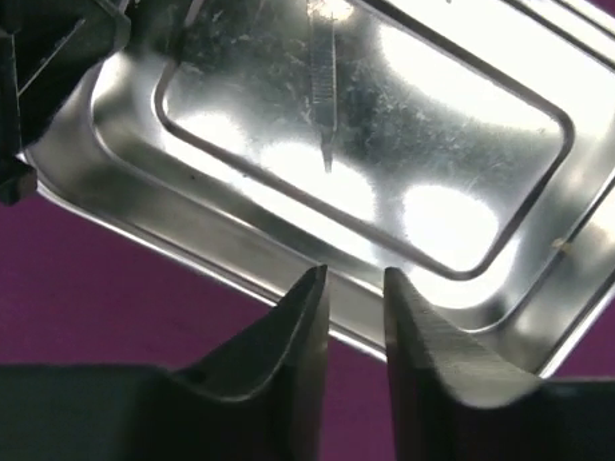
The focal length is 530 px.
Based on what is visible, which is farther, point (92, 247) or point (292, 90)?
point (92, 247)

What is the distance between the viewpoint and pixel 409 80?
0.223 m

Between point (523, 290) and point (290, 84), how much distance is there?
0.150 metres

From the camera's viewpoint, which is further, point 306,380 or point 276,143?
point 276,143

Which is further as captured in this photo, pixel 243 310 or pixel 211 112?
pixel 243 310

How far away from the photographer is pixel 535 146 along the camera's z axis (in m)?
0.226

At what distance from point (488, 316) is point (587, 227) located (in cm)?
6.5

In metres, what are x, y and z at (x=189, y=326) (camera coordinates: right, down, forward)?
(-0.061, 0.050, 0.282)

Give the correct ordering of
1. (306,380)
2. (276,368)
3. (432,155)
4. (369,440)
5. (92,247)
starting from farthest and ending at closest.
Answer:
1. (369,440)
2. (92,247)
3. (432,155)
4. (306,380)
5. (276,368)

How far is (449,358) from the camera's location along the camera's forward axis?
8.1 centimetres

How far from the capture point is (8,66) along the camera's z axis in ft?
0.423

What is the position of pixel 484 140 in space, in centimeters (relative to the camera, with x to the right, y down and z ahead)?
(7.9, -4.0, 22.8)

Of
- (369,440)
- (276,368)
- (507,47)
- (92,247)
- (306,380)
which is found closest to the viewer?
(276,368)

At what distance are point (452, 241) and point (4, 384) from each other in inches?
9.07

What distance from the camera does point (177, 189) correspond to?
25.5cm

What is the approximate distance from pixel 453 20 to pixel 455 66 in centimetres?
1.9

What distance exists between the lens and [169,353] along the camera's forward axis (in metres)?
0.289

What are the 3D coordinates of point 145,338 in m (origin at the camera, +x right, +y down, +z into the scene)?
(-0.085, 0.057, 0.288)

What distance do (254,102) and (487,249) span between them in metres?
0.129

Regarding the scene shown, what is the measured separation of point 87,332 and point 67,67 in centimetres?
15.3

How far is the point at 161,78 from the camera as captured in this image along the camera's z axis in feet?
0.775

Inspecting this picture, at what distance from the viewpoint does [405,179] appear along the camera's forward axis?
0.240 m

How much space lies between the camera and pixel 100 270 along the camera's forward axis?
0.275m
